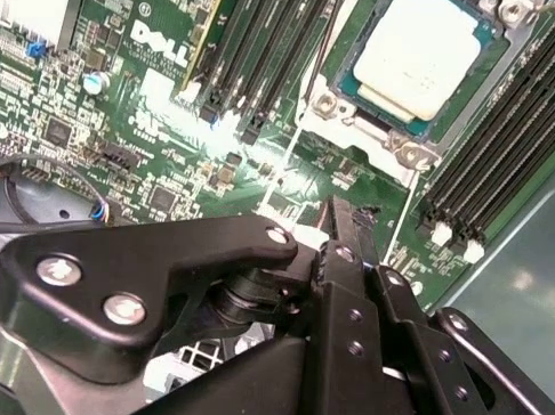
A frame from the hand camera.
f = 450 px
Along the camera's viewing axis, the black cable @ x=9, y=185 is 234 mm out.
